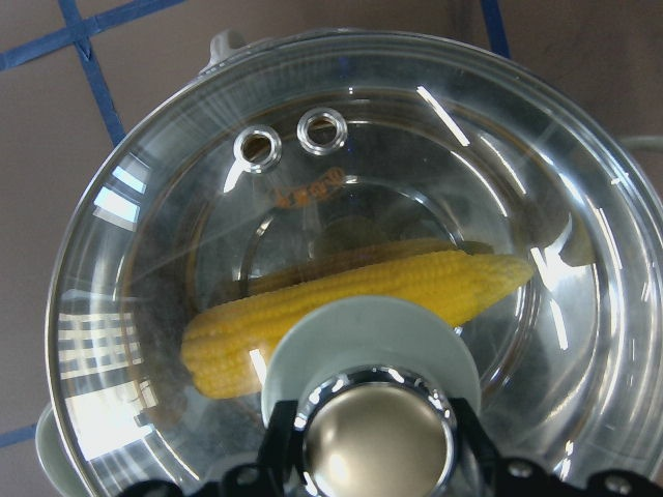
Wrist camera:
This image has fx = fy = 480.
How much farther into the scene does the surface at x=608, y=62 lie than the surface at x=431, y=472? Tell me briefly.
About 6.3 in further away.

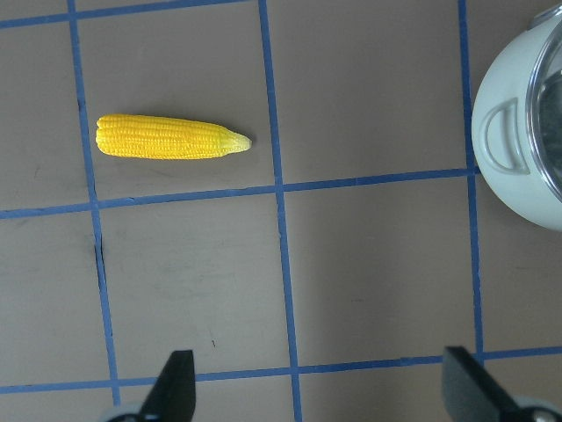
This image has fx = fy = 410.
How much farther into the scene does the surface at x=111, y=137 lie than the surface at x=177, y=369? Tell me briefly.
About 13.3 in further away.

